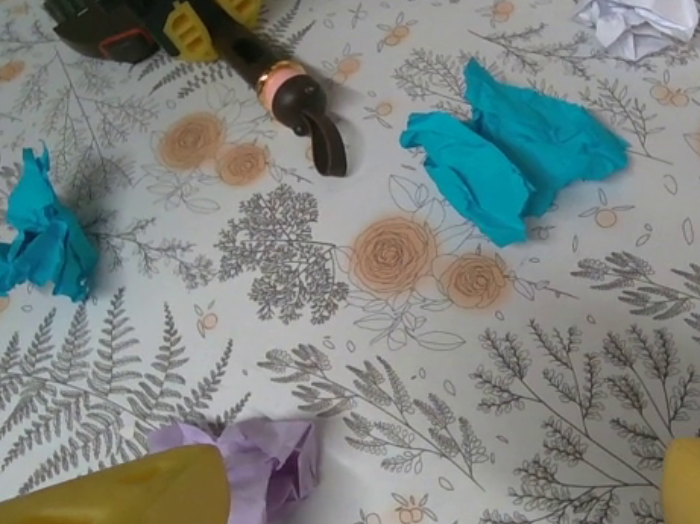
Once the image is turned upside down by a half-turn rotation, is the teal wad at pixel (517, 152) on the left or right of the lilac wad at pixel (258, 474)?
left
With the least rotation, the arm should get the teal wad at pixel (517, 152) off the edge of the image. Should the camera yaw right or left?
left
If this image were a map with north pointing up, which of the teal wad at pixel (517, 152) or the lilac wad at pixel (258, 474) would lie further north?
the teal wad
